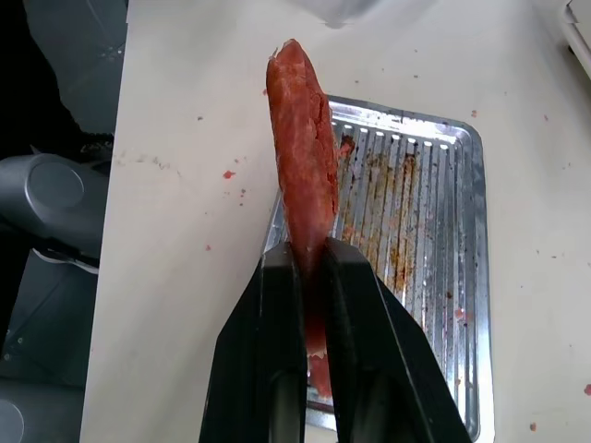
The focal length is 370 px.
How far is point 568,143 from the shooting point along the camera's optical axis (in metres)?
0.31

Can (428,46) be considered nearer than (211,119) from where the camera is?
No

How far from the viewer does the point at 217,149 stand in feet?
0.96

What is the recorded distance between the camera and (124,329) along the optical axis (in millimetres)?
228

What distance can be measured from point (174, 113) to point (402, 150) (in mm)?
188

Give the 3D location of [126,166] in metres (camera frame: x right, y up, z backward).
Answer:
(-0.124, 0.041, -0.281)

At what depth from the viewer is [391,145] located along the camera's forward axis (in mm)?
285

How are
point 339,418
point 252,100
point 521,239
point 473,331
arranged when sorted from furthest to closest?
point 252,100 → point 521,239 → point 473,331 → point 339,418

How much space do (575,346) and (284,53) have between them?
0.26 metres

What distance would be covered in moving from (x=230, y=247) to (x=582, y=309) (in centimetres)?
24.3

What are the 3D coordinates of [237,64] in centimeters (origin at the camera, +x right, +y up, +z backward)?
(-4.6, 14.4, -33.7)

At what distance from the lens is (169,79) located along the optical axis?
12.76 inches

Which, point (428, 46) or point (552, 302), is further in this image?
point (428, 46)

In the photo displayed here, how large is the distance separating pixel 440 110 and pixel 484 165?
65 millimetres

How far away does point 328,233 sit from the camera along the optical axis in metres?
0.09

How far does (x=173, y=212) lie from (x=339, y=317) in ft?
0.72

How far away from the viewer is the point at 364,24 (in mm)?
371

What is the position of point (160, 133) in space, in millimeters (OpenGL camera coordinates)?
(-104, 70, -297)

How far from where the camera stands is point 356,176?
271 millimetres

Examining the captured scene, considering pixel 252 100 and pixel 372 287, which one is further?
pixel 252 100

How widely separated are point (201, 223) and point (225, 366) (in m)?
0.21

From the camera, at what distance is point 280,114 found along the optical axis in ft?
0.33

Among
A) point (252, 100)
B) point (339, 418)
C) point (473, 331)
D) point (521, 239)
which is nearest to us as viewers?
point (339, 418)
